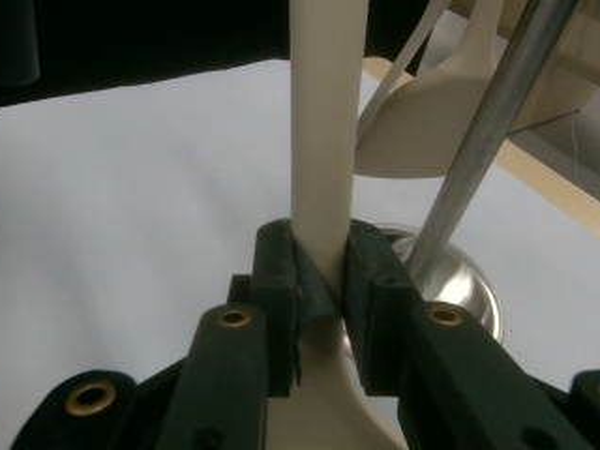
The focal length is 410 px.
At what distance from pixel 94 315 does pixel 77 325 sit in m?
0.012

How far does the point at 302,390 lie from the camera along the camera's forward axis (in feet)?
0.319

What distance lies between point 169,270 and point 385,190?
8.67 inches

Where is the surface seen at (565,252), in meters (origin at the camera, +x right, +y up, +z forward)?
(0.240, -0.025, 0.381)

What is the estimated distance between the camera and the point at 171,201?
36.1 cm

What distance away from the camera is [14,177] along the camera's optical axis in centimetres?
35.5

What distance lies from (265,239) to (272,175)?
1.023ft

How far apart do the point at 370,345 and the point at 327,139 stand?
0.041m

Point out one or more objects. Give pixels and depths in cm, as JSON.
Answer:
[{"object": "slotted spatula", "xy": [323, 141], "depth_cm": 8.3}]

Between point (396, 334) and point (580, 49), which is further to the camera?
point (580, 49)

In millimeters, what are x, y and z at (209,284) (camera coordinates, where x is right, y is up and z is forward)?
(-69, -45, 307)

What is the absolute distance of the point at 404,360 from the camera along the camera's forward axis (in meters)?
0.075

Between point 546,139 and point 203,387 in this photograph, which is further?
point 546,139

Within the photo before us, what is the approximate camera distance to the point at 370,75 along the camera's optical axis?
580mm

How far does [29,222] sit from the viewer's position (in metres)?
0.324

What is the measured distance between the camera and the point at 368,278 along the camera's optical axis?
0.079 meters

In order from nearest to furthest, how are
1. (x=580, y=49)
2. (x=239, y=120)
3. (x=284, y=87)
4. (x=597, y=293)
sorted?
(x=597, y=293)
(x=239, y=120)
(x=284, y=87)
(x=580, y=49)

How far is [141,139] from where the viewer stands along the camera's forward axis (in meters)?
0.413
